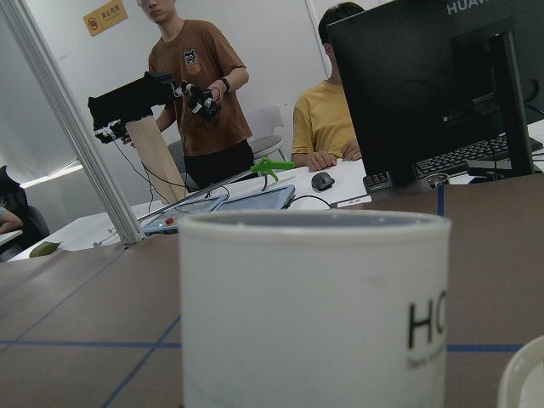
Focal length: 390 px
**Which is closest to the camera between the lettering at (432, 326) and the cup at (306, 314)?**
cup

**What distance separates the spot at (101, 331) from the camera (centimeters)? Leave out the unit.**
69.8

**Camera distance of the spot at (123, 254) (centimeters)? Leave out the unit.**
104.1

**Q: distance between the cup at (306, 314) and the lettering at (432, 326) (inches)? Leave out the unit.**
1.9

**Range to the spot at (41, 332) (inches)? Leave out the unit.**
30.7

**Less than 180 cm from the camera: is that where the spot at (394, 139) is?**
Yes.

